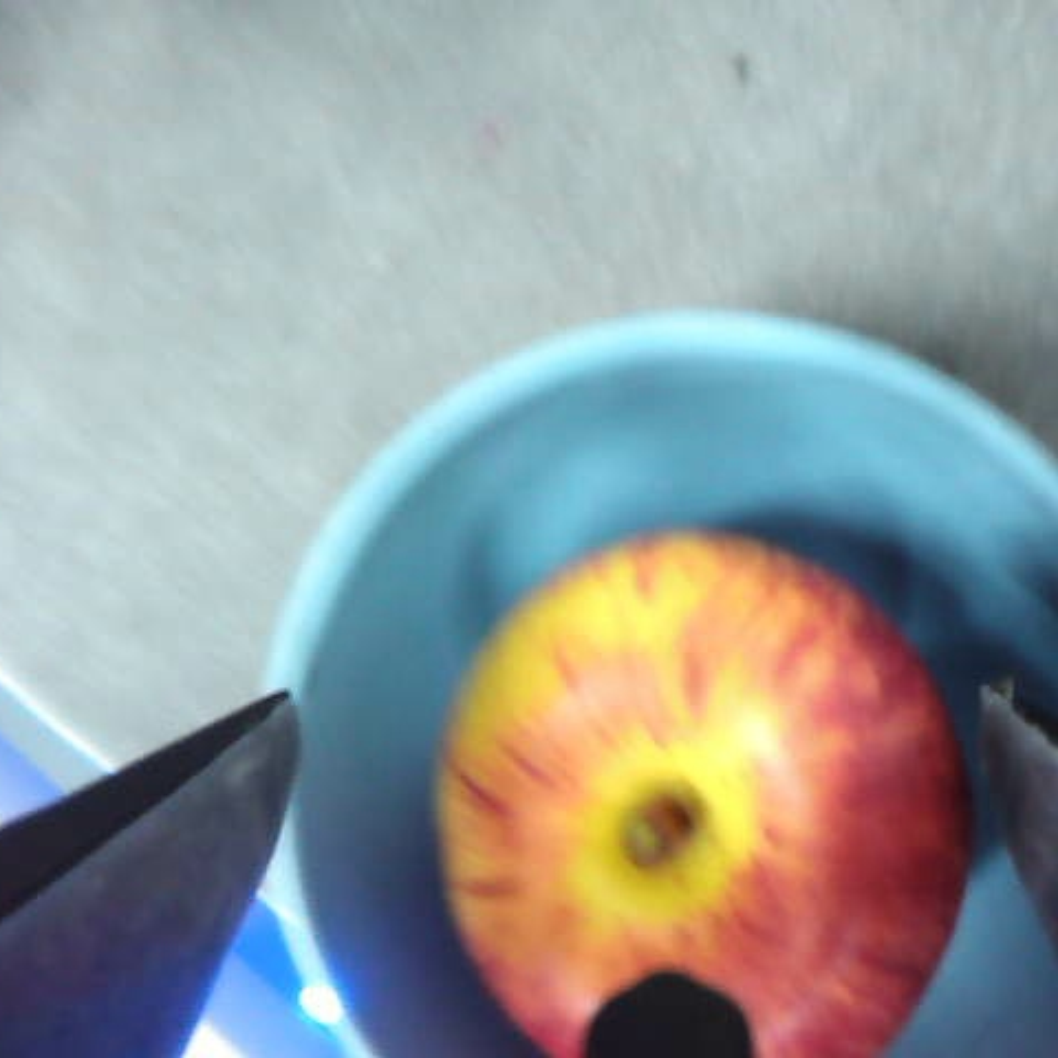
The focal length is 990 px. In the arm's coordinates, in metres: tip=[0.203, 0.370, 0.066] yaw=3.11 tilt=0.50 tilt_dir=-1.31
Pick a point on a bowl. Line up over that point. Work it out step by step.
Bowl: at (428, 519)
Spot straight below the gripper: (653, 717)
Error right in the image: about -0.035 m
Error up in the image: about 0.028 m
Image right, in the arm's axes = (cos(yaw), sin(yaw)) = (cos(3.11), sin(3.11)) = (-1.000, 0.032)
Image up, in the arm's axes = (-sin(yaw), cos(yaw)) = (-0.032, -1.000)
Move = error right * image right + error up * image up = -0.035 * (-1.000, 0.032) + 0.028 * (-0.032, -1.000) = (0.034, -0.029) m
Target = tip + move = (0.203, 0.370) + (0.034, -0.029) = (0.237, 0.341) m
Distance to move = sqrt(0.034^2 + (-0.029)^2) = 0.045 m
Lined up before moving (within 0.02 m)? 0.045 >= 0.02, so no
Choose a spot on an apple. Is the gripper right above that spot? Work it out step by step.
Apple: at (704, 805)
Spot straight below the gripper: (653, 717)
Error right in the image: about 0.008 m
Error up in the image: about -0.009 m
Image right, in the arm's axes = (cos(yaw), sin(yaw)) = (cos(3.11), sin(3.11)) = (-1.000, 0.032)
Image up, in the arm's axes = (-sin(yaw), cos(yaw)) = (-0.032, -1.000)
Move = error right * image right + error up * image up = 0.008 * (-1.000, 0.032) + (-0.009) * (-0.032, -1.000) = (-0.008, 0.009) m
Target = tip + move = (0.203, 0.370) + (-0.008, 0.009) = (0.195, 0.379) m
Distance to move = sqrt((-0.008)^2 + 0.009^2) = 0.012 m
Lined up (within 0.02 m)? 0.012 < 0.02, so yes
